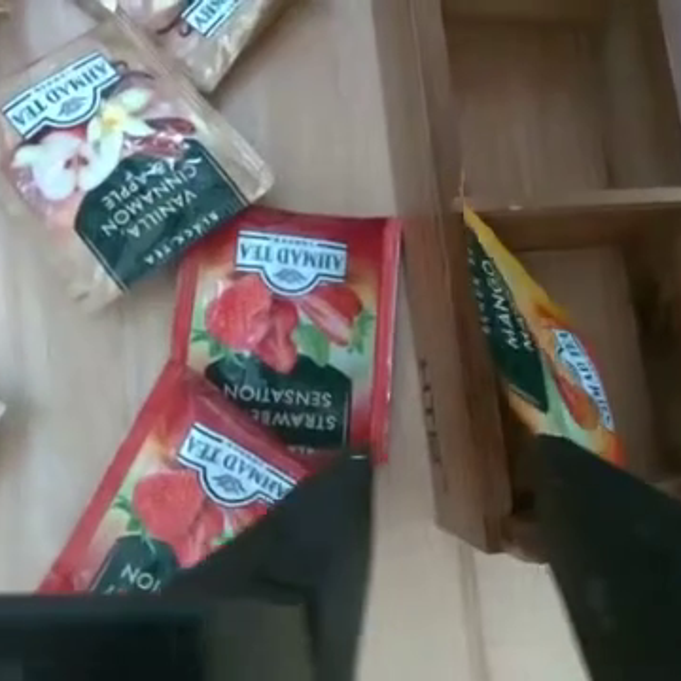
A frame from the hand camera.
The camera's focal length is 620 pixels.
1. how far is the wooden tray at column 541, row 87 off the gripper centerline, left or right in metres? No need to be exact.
Looks like 0.04 m right.
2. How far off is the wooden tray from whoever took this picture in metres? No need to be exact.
0.21 m or so.
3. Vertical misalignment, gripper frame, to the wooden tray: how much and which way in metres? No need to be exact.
0.07 m up in the tool frame.
